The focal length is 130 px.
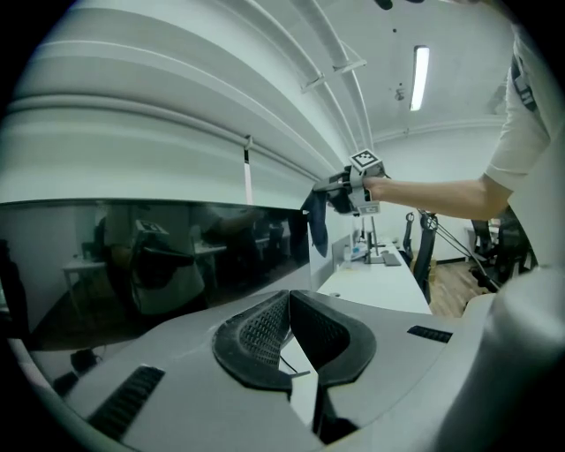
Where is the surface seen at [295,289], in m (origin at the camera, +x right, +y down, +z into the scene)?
(0.024, 0.175, 0.345)

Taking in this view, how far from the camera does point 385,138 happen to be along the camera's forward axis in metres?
2.116

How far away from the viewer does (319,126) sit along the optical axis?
1.108 meters

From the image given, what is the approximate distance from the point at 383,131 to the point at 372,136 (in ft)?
0.875

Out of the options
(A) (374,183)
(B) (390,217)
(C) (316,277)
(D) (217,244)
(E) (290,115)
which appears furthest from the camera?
(B) (390,217)

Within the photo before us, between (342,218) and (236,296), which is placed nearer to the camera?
(236,296)

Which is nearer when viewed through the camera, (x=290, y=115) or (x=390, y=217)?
(x=290, y=115)

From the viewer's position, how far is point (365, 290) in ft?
2.249

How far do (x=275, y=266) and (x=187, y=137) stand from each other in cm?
73.3

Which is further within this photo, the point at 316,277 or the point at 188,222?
the point at 316,277

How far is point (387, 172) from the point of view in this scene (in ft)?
7.564

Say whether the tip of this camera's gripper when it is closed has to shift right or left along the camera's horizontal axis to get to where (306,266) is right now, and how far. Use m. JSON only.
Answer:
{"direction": "right", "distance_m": 0.055}

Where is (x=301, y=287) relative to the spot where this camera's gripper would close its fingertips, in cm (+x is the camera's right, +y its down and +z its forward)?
(3.6, 12.9, 26.0)

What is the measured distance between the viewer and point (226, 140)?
683 millimetres

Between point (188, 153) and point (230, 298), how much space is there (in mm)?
676

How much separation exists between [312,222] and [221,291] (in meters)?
0.282

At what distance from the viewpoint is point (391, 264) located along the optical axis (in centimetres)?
96.1

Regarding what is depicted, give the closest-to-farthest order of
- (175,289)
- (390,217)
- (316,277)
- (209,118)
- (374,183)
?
(175,289)
(374,183)
(209,118)
(316,277)
(390,217)

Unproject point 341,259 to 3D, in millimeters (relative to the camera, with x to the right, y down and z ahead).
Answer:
(479, 305, 1105)

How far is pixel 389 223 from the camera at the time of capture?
2.337 meters

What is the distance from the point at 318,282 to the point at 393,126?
3.286 m

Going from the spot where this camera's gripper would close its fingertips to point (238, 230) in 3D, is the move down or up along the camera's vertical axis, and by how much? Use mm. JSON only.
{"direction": "up", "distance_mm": 44}

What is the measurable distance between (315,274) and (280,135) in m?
1.295

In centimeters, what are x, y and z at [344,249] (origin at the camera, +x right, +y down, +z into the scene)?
(52.1, 21.6, 113.3)

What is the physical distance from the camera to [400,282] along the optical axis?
2.185ft

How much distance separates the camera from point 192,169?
0.524 meters

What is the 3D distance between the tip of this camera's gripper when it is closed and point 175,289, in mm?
154
